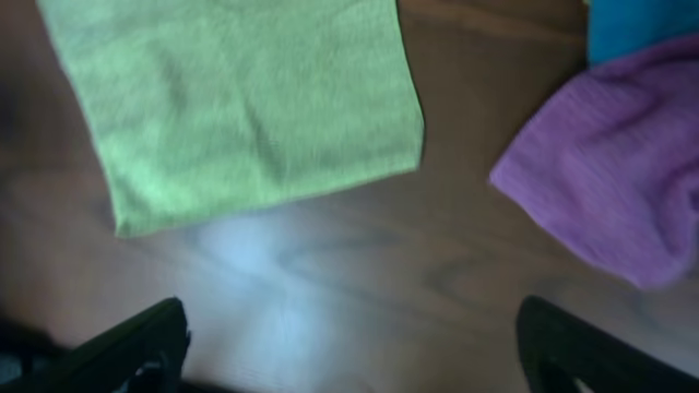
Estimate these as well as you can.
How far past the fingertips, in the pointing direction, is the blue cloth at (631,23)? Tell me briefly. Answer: 7.9in ahead.
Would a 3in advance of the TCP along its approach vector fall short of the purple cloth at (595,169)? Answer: Yes
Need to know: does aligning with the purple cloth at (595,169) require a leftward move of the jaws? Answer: No
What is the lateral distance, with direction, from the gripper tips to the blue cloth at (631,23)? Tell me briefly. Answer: Close to 7.7in right.
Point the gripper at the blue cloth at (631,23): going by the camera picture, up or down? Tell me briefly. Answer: Up in the wrist-cam view.
